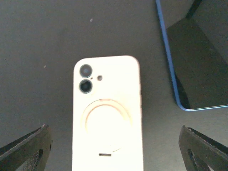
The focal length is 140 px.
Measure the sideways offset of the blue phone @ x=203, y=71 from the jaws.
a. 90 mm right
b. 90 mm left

a.

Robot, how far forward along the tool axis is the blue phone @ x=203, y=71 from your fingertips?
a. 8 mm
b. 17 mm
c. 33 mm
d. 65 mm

d.

